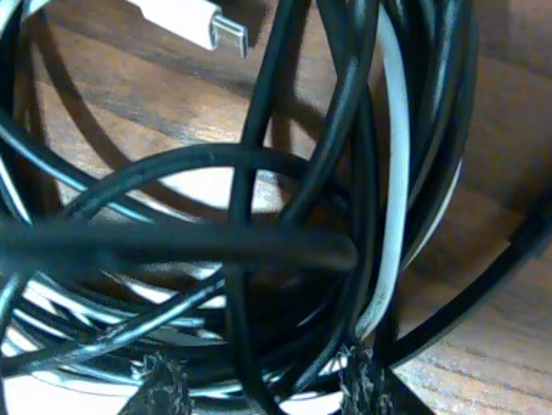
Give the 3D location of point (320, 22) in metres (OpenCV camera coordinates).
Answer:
(0.009, -0.037, 0.095)

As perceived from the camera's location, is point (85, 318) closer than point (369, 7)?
No

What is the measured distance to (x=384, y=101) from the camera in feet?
0.32

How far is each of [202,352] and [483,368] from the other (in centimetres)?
6.3

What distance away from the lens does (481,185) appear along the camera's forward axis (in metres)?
0.10

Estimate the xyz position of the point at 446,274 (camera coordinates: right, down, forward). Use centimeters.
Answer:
(3.7, 1.5, 10.1)

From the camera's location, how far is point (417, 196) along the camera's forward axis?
9.1cm

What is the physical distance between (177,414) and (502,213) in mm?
76

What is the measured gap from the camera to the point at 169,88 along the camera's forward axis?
4.04 inches

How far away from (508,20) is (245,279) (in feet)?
0.23

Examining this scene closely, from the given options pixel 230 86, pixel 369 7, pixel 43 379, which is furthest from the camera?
pixel 43 379

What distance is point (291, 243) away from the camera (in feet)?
0.31

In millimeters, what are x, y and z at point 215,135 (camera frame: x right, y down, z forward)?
(-13, -16, 103)

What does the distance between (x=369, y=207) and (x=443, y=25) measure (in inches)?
1.34

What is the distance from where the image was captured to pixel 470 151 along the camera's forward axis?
3.76 inches

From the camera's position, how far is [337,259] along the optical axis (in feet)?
0.30

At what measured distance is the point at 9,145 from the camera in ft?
0.35

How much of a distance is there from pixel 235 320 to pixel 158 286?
2.9 cm

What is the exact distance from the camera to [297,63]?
9.7 cm

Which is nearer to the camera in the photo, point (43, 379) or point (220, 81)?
point (220, 81)

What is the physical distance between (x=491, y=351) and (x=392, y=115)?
0.189 feet

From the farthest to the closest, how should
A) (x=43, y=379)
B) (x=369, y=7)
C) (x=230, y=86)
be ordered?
(x=43, y=379) > (x=230, y=86) > (x=369, y=7)
